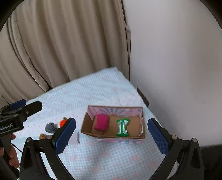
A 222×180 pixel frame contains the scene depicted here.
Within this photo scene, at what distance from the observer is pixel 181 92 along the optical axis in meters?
0.35

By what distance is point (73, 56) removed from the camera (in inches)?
29.55

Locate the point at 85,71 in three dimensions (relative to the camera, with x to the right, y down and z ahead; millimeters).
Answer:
(-281, -253, 897)

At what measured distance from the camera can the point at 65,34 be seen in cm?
56.0

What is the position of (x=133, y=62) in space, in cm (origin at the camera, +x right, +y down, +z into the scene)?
(22.4, -31.8, 77.2)

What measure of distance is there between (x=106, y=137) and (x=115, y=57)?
0.79m

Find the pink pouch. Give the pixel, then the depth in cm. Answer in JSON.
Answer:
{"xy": [101, 122], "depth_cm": 46.2}

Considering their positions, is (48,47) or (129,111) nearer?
(129,111)

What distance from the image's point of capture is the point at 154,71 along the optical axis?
53.8 centimetres

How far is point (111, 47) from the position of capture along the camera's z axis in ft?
2.61

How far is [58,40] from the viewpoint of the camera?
0.57 meters

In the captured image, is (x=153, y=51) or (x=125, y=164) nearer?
(x=125, y=164)

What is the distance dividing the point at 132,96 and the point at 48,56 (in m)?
0.88

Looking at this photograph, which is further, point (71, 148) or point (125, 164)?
point (71, 148)

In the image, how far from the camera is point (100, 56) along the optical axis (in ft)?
2.68

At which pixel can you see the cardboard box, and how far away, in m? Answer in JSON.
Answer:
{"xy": [91, 134], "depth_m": 0.368}

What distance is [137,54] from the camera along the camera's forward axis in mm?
653

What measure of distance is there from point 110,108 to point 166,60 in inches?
17.18

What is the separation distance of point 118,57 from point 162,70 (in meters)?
0.54
